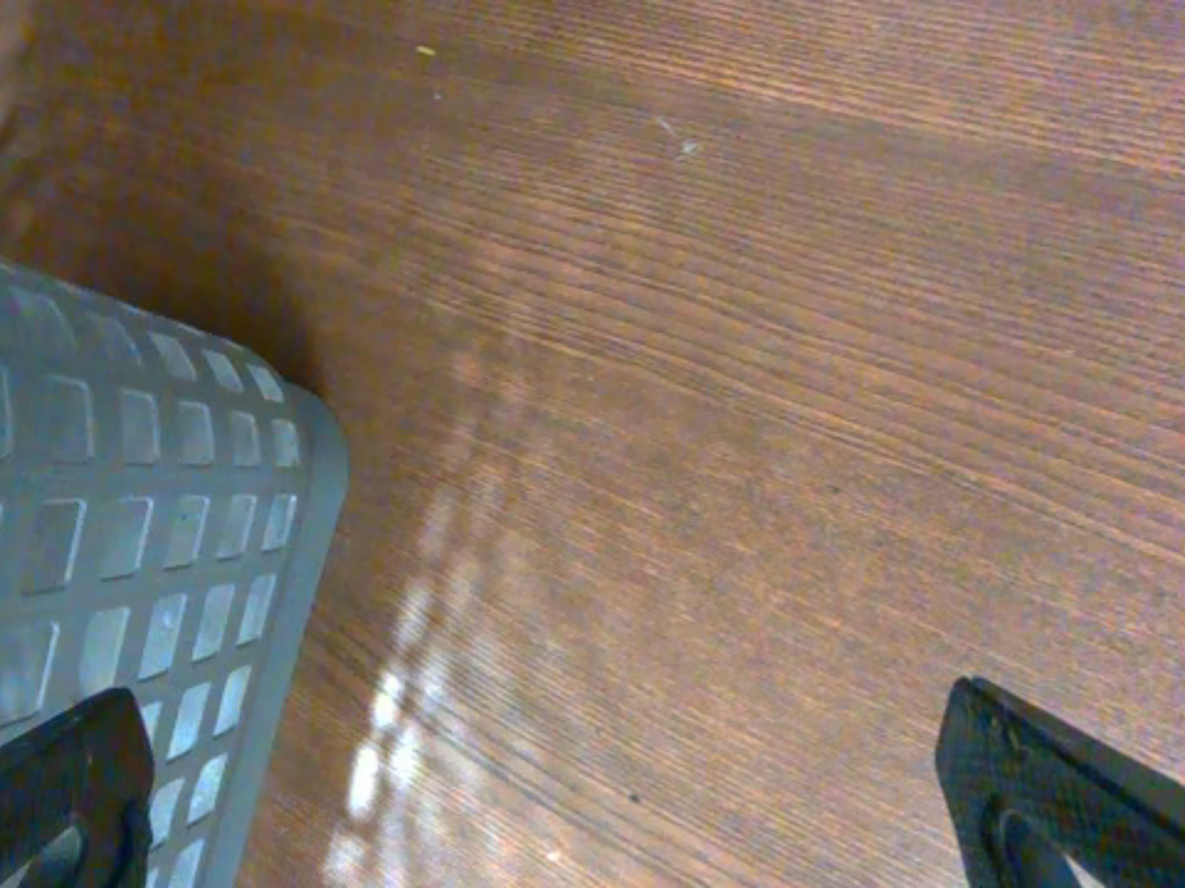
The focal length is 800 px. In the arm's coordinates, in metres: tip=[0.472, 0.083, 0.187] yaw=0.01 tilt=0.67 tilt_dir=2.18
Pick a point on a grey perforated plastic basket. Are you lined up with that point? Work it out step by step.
Grey perforated plastic basket: at (6, 568)
Where the gripper would land if lowered straight down: (780, 590)
Gap right in the picture ~ -0.158 m
Gap up in the picture ~ 0.011 m
Picture right, in the arm's axes = (cos(yaw), sin(yaw)) = (cos(0.01), sin(0.01)) = (1.000, 0.010)
Picture up, in the arm's axes = (-sin(yaw), cos(yaw)) = (-0.010, 1.000)
Move = gap right * picture right + gap up * picture up = -0.158 * (1.000, 0.010) + 0.011 * (-0.010, 1.000) = (-0.158, 0.009) m
Target = tip + move = (0.472, 0.083) + (-0.158, 0.009) = (0.314, 0.092) m
Length of the move = sqrt((-0.158)**2 + 0.009**2) = 0.158 m
Lined up (within 0.02 m)? 0.158 >= 0.02, so no
